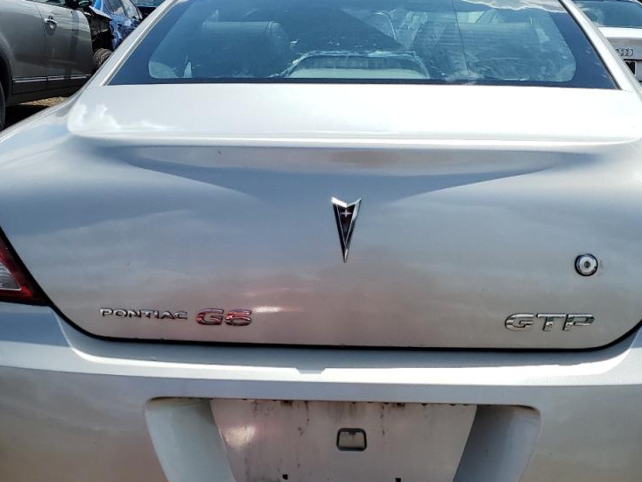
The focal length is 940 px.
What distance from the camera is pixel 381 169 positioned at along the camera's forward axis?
172 cm

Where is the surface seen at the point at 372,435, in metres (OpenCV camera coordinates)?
(0.09, 0.35, 1.69)

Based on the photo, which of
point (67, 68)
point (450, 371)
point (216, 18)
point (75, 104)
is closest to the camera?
point (450, 371)

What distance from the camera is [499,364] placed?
1671 mm

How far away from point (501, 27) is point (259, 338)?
1322 mm

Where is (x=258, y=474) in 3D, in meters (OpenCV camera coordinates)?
(-0.12, 0.43, 1.73)

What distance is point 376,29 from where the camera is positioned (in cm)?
261

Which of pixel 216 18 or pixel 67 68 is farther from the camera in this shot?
pixel 67 68

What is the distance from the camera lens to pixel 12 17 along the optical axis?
8546 mm

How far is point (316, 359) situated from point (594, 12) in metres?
9.38

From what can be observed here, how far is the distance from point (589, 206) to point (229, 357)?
2.31 ft

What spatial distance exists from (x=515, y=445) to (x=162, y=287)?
693 mm

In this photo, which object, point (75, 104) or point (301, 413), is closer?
point (301, 413)

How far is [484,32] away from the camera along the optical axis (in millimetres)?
2560

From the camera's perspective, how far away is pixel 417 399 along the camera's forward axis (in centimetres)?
164

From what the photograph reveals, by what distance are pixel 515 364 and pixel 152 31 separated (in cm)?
150

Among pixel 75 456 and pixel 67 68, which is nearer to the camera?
pixel 75 456

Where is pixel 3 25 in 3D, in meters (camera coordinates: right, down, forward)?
(-2.77, -1.88, 8.38)

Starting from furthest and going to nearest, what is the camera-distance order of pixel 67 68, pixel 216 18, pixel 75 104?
pixel 67 68 > pixel 216 18 > pixel 75 104

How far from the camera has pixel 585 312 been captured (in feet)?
5.52

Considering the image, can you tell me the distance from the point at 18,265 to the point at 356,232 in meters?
0.64

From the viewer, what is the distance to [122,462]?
1694mm

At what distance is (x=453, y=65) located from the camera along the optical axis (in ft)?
7.81
